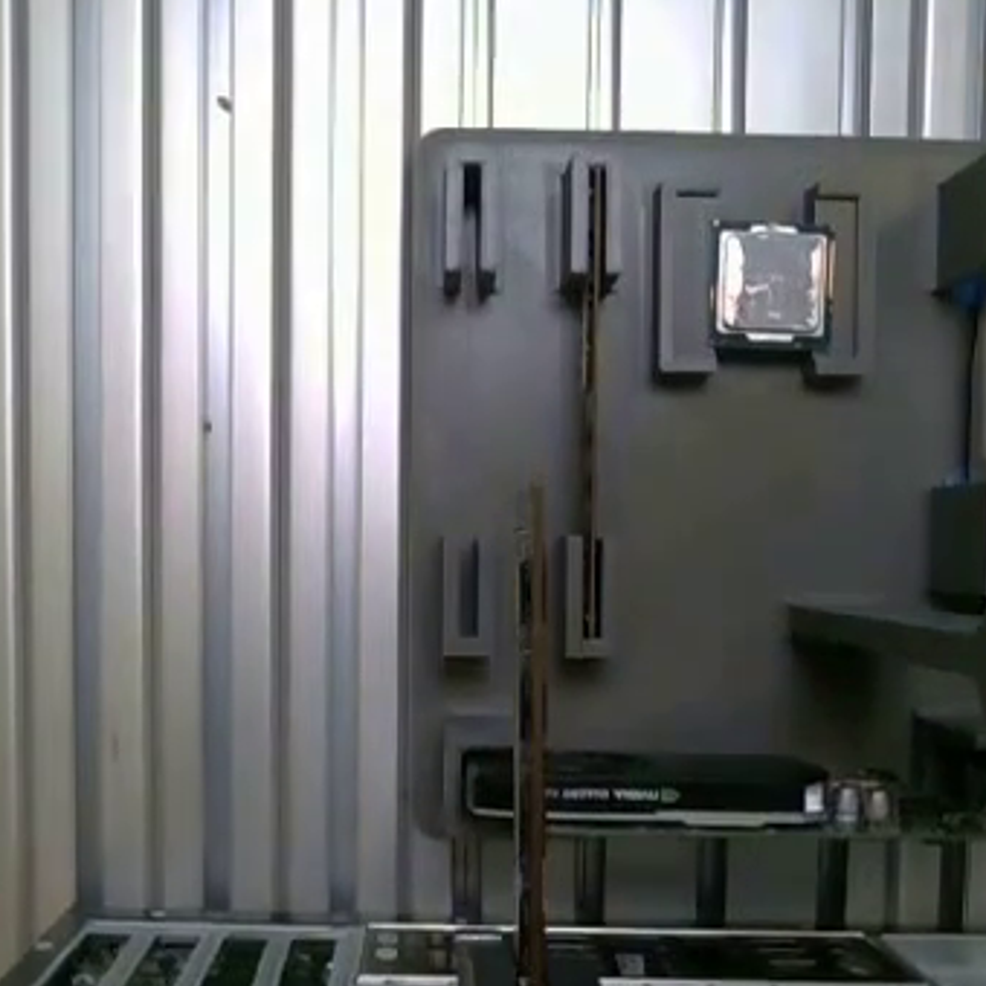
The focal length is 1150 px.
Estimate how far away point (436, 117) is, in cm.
34.8
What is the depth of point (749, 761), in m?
0.315
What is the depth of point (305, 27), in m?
0.346
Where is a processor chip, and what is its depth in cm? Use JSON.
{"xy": [769, 303], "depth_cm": 33.5}
